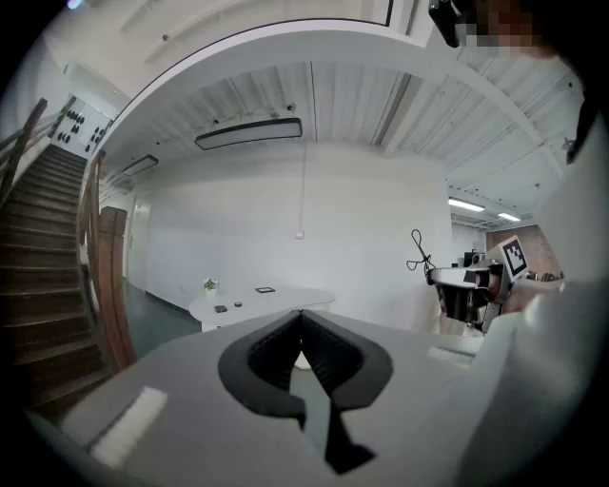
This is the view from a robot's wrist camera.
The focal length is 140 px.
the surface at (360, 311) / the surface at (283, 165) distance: 2.04 m
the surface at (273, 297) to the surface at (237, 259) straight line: 0.83 m
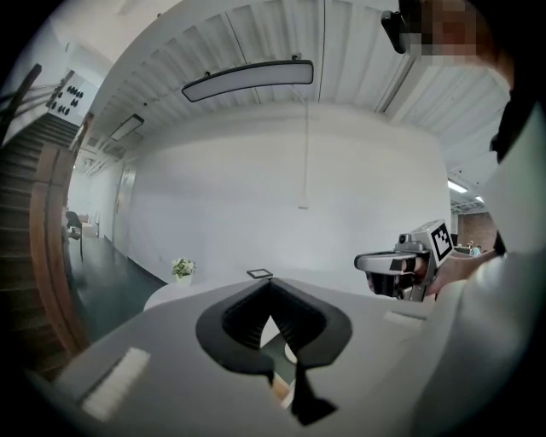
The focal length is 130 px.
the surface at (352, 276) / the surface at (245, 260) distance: 1.04 m
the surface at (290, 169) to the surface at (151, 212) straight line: 2.09 m
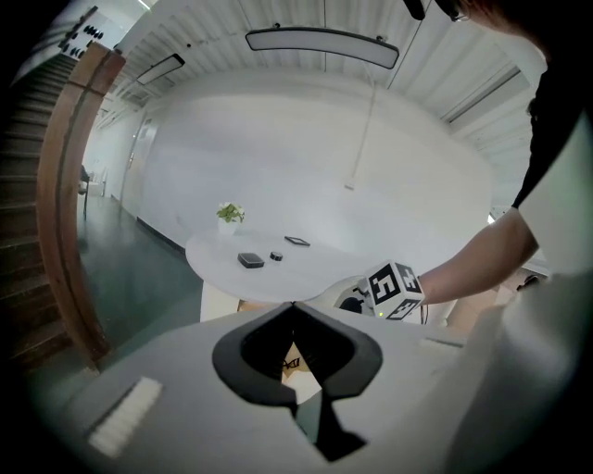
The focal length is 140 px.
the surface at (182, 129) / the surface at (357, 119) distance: 2.21 m
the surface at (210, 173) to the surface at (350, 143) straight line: 1.47 m
